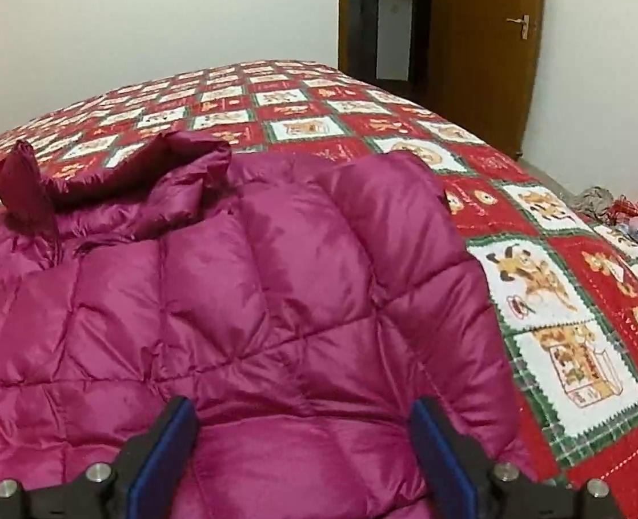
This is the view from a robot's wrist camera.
depth reading for point <588, 171>:
1329 mm
range to point <525, 411>:
114 mm
point <318, 431> distance from lens:
97 mm
